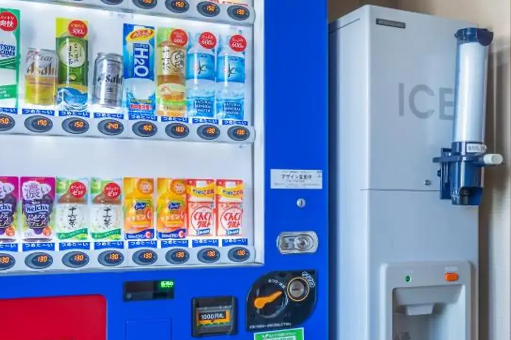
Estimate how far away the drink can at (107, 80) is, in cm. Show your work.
Opposite edges: (109, 52), (105, 108)
Physical size ≈ 14.4 cm
Size in pixels = sqrt((109 - 105)^2 + (108 - 52)^2) = 56 px
Focal length ≈ 690 px
Distance = focal length * physical size / size in pixels = 690 * 14.4 / 56 = 177.4 cm
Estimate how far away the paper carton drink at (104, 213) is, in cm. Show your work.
Opposite edges: (105, 179), (105, 240)
Physical size ≈ 16.0 cm
Size in pixels = 240 - 179 = 61 px
Distance = focal length * physical size / size in pixels = 690 * 16.0 / 61 = 181.0 cm
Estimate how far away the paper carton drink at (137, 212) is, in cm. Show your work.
Opposite edges: (139, 177), (138, 241)
Physical size ≈ 16.9 cm
Size in pixels = sqrt((139 - 138)^2 + (241 - 177)^2) = 64 px
Distance = focal length * physical size / size in pixels = 690 * 16.9 / 64 = 182.2 cm
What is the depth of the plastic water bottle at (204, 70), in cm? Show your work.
Opposite edges: (202, 30), (201, 122)
Physical size ≈ 25.2 cm
Size in pixels = sqrt((202 - 201)^2 + (122 - 30)^2) = 92 px
Distance = focal length * physical size / size in pixels = 690 * 25.2 / 92 = 189.0 cm
